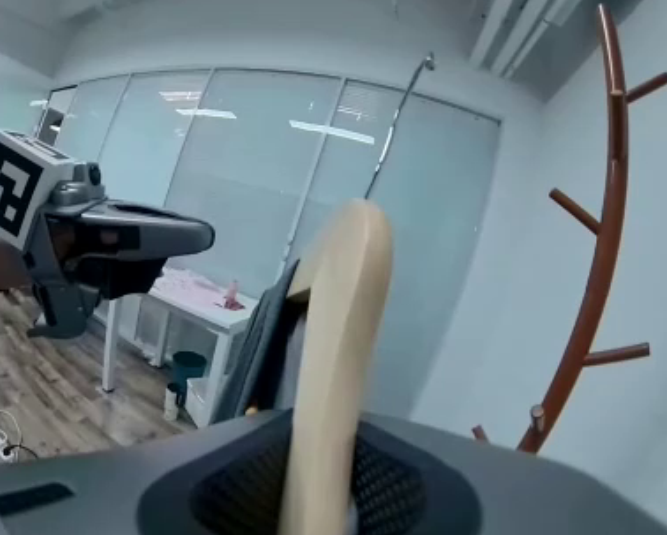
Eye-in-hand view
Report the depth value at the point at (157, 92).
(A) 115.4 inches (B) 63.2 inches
(B)
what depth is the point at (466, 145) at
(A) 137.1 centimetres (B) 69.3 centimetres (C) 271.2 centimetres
(A)
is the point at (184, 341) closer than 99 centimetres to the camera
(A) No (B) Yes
(A)
